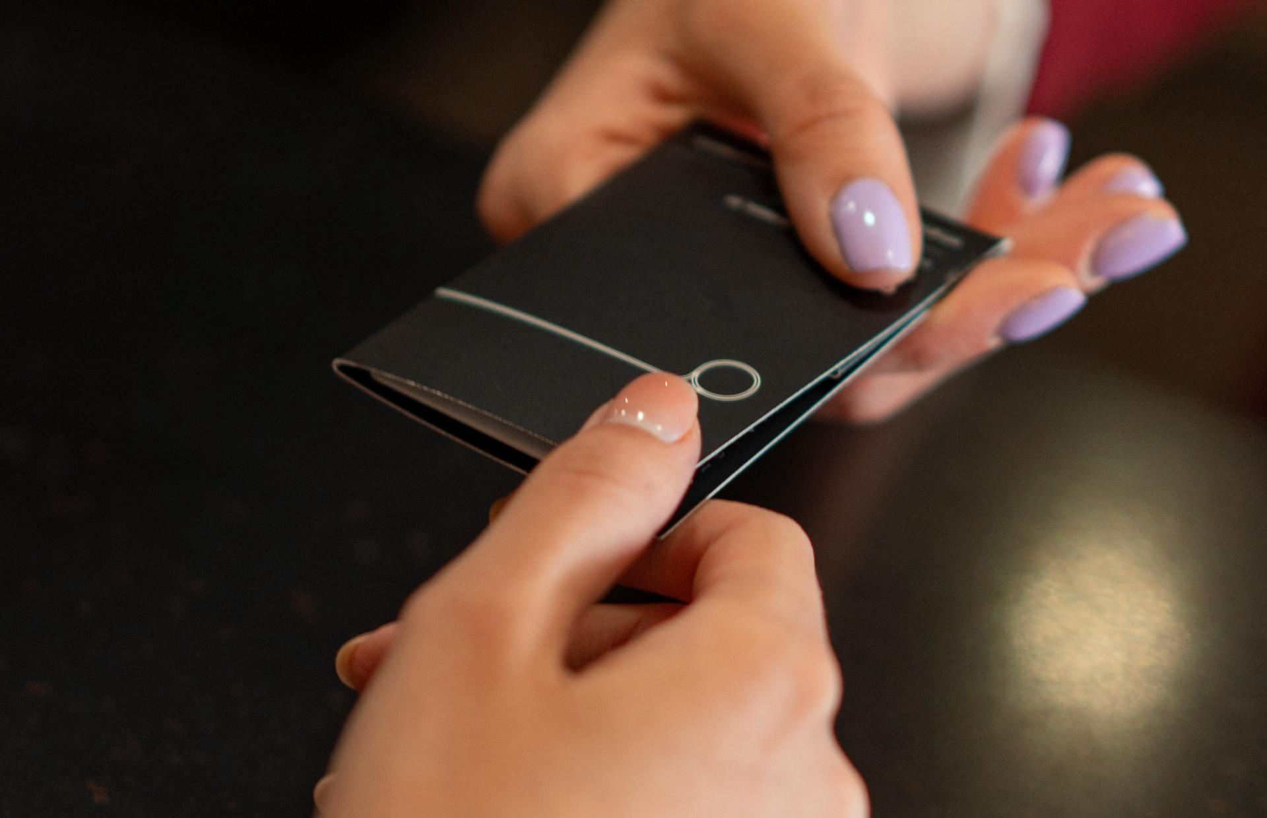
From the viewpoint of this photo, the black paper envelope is 0.22 m away.
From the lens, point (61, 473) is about 0.24 m away.
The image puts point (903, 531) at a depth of 0.24 m.
